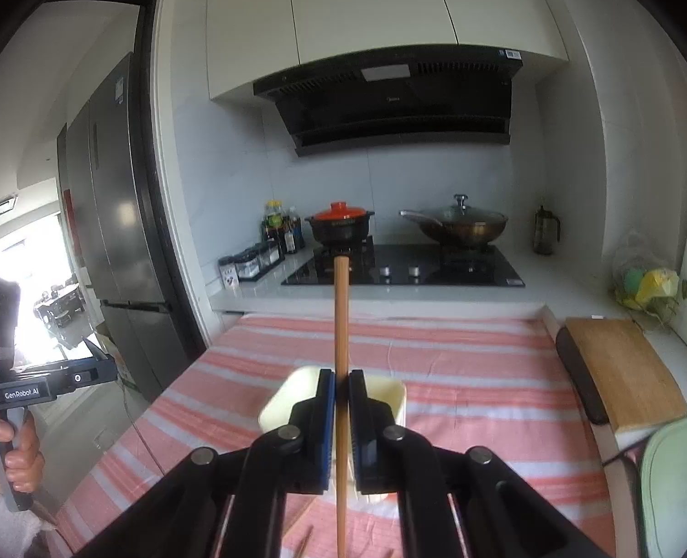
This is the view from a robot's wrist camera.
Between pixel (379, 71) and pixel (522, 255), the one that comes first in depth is pixel (379, 71).
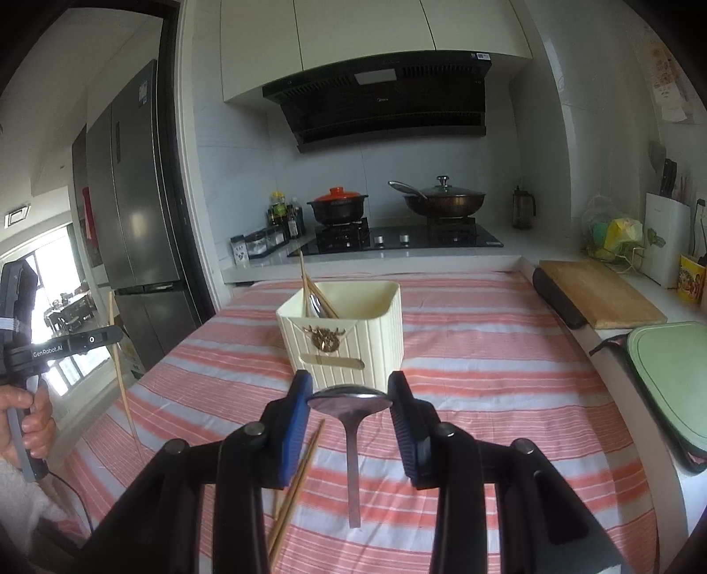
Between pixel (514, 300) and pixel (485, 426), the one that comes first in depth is pixel (485, 426).
